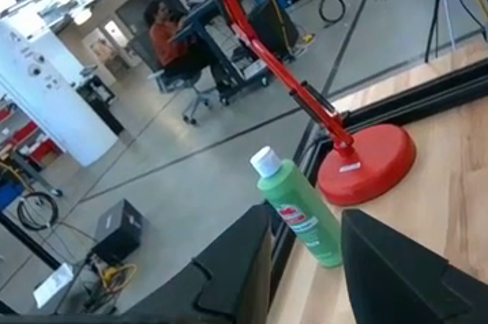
How long is a straight line from the fingertips to the workstation @ (x=477, y=217)?
[1] 172.5cm
[2] 83.7cm
[3] 40.6cm
[4] 355.5cm
3
